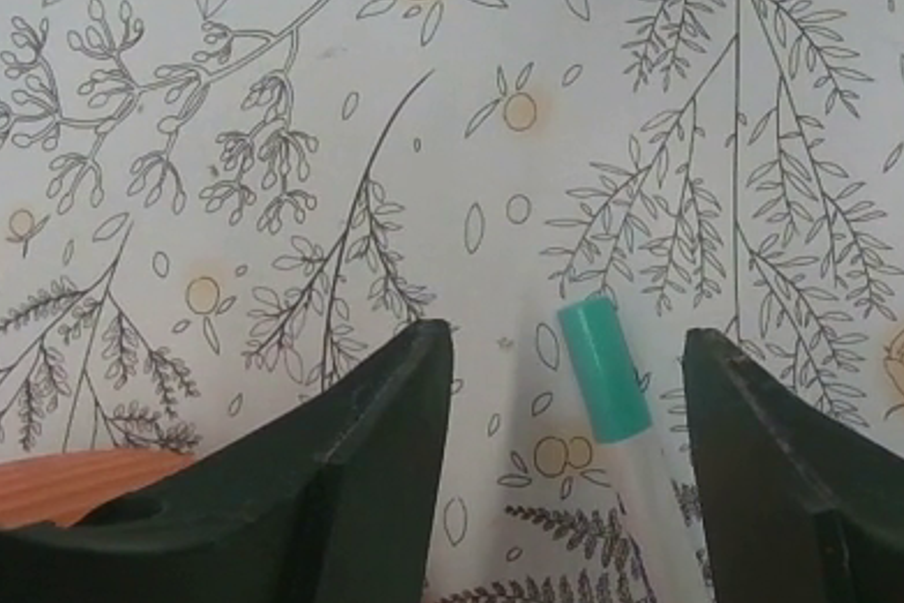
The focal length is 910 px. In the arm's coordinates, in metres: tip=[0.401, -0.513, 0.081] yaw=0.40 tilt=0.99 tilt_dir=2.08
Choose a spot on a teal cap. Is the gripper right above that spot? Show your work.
Teal cap: pixel (616, 400)
Going straight down, the gripper lands at: (606, 340)
Offset right in the image ≈ 0.002 m
Offset up in the image ≈ -0.013 m
Image right, in the arm's axes = (cos(yaw), sin(yaw)) = (cos(0.40), sin(0.40)) = (0.921, 0.389)
Image up, in the arm's axes = (-sin(yaw), cos(yaw)) = (-0.389, 0.921)
Move = offset right × image right + offset up × image up = 0.002 × (0.921, 0.389) + (-0.013) × (-0.389, 0.921) = (0.007, -0.011) m
New position = tip + move = (0.401, -0.513) + (0.007, -0.011) = (0.408, -0.524) m
Length of the move = √(0.007² + (-0.011)²) = 0.013 m
Lined up (within 0.02 m)? 0.013 < 0.02, so yes
